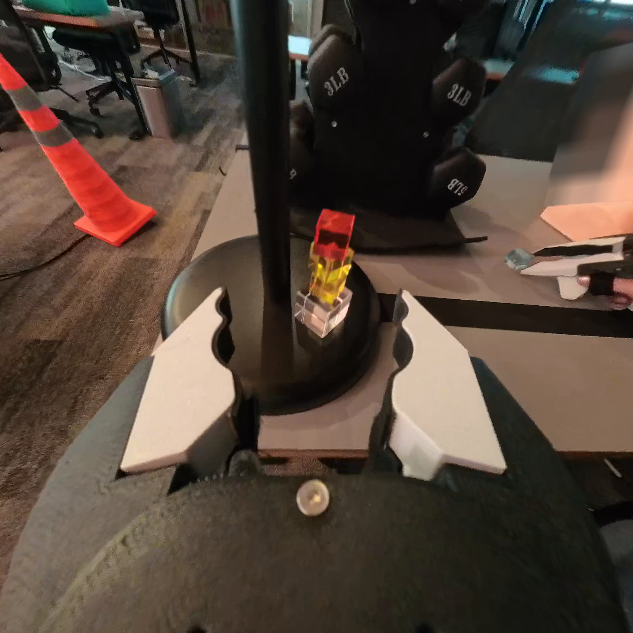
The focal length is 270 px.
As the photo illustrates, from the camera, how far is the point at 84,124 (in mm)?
2279

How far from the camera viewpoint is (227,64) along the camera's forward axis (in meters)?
4.337

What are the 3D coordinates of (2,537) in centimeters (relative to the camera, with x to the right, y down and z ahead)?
(-78.3, 55.2, 66.2)

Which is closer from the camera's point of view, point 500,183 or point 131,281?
point 500,183

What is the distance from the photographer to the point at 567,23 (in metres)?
0.840

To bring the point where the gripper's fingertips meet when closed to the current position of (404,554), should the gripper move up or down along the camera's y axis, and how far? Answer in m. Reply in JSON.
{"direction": "down", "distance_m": 0.054}

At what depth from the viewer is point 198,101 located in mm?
3005

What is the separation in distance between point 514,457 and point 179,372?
0.299 feet

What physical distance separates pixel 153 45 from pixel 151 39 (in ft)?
0.634

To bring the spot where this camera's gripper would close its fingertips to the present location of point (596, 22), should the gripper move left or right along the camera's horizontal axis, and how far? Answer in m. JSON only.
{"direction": "right", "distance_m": 0.835}

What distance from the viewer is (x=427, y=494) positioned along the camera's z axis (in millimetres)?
51

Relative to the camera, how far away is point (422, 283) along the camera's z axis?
1.244ft

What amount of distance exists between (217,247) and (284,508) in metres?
0.330

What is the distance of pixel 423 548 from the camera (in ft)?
0.145

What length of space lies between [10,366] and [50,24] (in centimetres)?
231.4

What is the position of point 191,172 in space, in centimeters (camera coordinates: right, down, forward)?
(-92.3, -105.7, 195.4)

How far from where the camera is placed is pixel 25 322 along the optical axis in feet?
3.424

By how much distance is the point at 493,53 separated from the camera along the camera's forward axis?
281.5cm

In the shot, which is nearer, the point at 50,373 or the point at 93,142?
the point at 50,373

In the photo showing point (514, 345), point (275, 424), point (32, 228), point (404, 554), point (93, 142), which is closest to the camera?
point (404, 554)

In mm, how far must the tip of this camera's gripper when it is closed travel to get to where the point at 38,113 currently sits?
1535

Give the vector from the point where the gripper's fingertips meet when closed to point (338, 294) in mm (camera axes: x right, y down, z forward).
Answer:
(20, -5, 87)

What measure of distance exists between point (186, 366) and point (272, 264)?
6.94 inches

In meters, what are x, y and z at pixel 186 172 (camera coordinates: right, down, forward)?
(-0.951, -1.053, 1.947)

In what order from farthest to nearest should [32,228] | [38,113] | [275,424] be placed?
1. [32,228]
2. [38,113]
3. [275,424]

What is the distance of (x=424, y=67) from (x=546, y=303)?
348 millimetres

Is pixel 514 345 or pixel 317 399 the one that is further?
pixel 514 345
